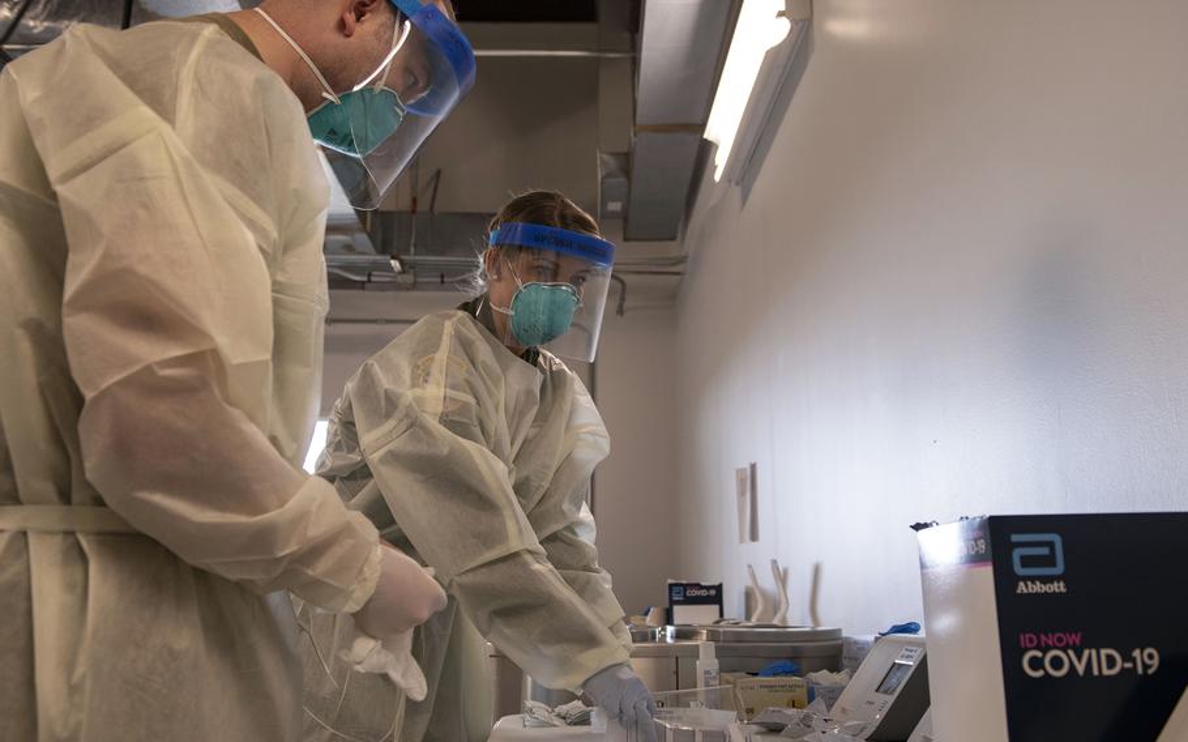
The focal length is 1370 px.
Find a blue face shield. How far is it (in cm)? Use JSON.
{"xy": [556, 289], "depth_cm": 217.3}
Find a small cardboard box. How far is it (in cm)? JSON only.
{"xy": [768, 694], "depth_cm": 207.2}
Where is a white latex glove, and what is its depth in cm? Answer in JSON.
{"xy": [400, 598], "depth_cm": 142.3}
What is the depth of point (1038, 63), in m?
1.775
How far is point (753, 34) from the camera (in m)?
2.768
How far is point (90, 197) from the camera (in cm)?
132.9
